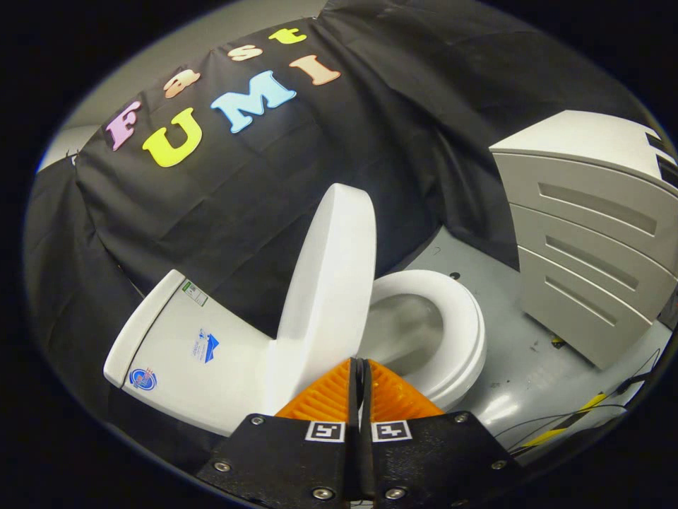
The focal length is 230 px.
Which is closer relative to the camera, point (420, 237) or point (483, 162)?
point (483, 162)

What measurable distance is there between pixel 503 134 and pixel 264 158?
1.025m

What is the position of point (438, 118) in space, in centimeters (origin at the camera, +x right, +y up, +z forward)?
(40.4, 68.6, 76.8)

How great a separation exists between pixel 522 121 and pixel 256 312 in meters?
1.544

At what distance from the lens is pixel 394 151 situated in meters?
1.065

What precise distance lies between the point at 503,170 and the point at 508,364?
2.029 ft

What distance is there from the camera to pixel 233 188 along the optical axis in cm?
96.1

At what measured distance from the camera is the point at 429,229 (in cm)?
123.9

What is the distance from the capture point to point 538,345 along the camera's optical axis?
0.453m

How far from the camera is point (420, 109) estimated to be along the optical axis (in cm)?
83.2

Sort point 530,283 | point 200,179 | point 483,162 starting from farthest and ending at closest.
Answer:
point 200,179, point 483,162, point 530,283

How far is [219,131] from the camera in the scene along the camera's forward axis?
877 mm

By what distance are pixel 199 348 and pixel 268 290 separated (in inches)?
30.60

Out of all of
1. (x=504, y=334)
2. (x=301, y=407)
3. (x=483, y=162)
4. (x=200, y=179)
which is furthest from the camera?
(x=200, y=179)

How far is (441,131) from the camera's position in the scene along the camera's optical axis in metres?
0.832

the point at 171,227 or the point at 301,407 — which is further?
the point at 171,227

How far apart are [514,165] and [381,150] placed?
88.9cm

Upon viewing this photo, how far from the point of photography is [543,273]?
1.189 feet

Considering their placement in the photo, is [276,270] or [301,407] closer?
[301,407]

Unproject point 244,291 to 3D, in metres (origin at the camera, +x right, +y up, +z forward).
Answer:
(-0.480, -0.207, 1.088)

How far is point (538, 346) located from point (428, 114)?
3.732 ft

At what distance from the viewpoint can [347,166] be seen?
1038mm

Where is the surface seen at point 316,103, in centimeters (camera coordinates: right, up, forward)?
(-14.1, 86.4, 91.8)
